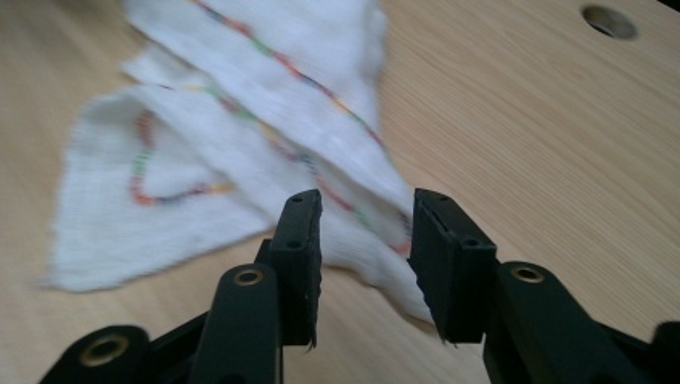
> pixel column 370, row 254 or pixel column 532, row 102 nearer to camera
Pixel column 370, row 254
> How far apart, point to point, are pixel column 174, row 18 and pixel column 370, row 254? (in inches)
Around 6.6 inches
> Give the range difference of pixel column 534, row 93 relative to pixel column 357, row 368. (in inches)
Around 4.0 inches
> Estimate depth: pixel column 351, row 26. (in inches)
Around 7.5 inches
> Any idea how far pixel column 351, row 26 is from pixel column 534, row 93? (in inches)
Around 5.2 inches
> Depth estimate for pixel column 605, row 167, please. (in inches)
Around 8.1 inches
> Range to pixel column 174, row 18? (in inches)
Around 7.5 inches
